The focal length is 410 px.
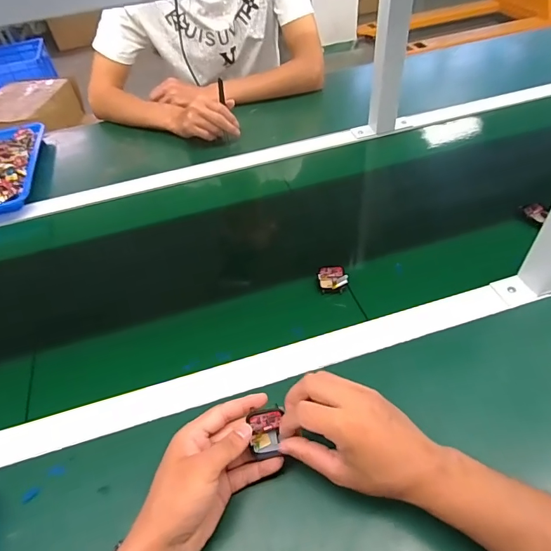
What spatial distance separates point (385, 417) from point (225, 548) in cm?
18.2

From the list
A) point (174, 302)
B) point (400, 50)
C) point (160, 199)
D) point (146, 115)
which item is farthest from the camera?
point (174, 302)

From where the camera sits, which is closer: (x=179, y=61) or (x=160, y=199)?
(x=179, y=61)

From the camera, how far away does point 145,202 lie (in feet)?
3.904

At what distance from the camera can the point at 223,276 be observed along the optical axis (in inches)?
51.75

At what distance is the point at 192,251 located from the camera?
1.273 metres

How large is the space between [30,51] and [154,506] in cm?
278.1

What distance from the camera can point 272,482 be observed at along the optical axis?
0.380 metres

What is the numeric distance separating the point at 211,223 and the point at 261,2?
1.946 ft

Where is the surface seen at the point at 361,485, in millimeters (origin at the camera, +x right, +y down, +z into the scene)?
(68, 166, 322)

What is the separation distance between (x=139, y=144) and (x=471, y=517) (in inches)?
32.94

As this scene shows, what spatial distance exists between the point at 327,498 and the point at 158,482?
0.498 feet

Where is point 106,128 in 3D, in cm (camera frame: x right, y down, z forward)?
(-37.2, -32.4, 89.7)

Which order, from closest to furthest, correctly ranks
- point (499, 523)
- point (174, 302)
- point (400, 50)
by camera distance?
point (499, 523)
point (400, 50)
point (174, 302)

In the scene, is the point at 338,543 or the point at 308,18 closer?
the point at 338,543

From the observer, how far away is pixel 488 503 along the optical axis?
0.296 metres

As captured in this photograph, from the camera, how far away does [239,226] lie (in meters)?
1.272

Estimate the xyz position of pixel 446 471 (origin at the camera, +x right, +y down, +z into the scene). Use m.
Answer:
(0.133, 0.152, 0.316)

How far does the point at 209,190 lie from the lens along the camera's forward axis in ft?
3.855

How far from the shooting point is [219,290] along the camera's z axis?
132.7 cm

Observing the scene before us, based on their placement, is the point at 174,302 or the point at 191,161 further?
the point at 174,302

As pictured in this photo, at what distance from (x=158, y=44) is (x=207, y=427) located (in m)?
0.845

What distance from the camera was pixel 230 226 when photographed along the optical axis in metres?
1.265
